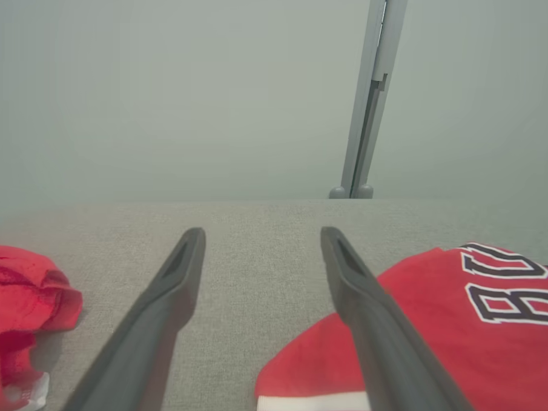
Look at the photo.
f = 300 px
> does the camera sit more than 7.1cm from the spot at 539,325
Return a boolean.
true
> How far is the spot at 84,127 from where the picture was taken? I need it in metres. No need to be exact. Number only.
0.62
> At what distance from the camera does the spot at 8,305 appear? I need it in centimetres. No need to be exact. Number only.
19
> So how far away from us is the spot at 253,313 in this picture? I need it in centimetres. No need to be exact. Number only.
23
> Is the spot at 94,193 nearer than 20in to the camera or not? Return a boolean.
false
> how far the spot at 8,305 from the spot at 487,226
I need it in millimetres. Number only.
482
